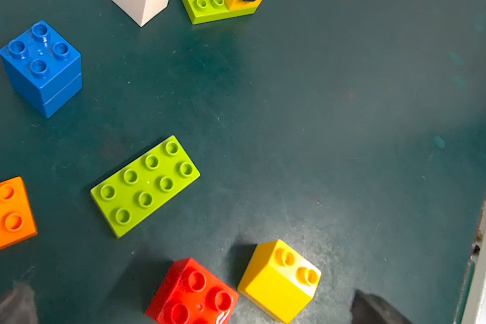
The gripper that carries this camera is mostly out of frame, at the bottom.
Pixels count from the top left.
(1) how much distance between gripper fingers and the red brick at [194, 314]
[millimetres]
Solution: The gap from the gripper tips to the red brick at [194, 314] is around 72 mm.
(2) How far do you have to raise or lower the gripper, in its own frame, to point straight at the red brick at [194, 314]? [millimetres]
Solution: The gripper's vertical error to the red brick at [194, 314], expressed in its own frame, is 58 mm down.
